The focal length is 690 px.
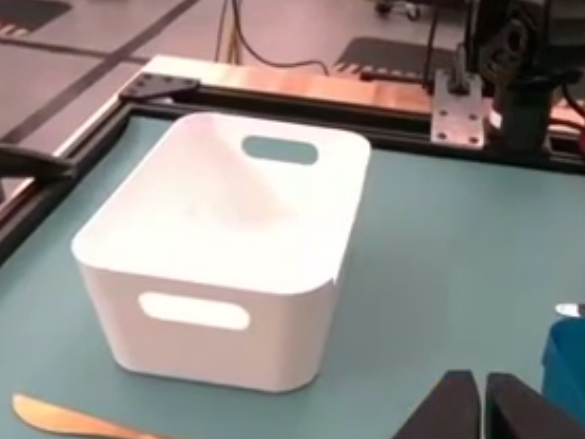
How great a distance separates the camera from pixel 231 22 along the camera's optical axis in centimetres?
119.0

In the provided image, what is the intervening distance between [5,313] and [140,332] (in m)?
0.118

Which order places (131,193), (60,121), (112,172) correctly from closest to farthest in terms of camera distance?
(131,193), (112,172), (60,121)

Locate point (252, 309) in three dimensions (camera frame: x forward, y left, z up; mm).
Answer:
(360, 19, -47)

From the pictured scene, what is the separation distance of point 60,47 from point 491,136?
2882mm

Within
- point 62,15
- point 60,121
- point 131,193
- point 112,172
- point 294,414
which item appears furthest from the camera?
point 62,15

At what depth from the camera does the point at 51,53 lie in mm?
3160

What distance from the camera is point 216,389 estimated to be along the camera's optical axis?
0.405 metres

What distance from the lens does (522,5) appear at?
56.6 cm

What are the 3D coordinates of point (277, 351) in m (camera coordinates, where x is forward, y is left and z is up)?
(0.376, 0.007, -0.072)

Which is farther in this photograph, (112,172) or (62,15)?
(62,15)

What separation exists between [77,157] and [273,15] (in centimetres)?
310.0

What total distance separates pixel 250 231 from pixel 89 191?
141 millimetres

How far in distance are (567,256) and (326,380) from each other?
0.233m

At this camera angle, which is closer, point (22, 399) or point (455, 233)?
point (22, 399)

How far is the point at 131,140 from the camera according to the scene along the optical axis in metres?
0.656

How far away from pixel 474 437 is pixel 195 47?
3.343m

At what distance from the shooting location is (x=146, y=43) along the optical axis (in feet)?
10.850

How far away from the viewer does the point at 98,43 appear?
327.9 cm

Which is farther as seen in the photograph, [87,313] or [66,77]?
[66,77]

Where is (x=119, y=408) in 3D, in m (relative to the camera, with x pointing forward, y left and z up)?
(0.395, 0.094, -0.106)

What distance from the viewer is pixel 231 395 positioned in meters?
0.402

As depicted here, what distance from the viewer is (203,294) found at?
360 mm
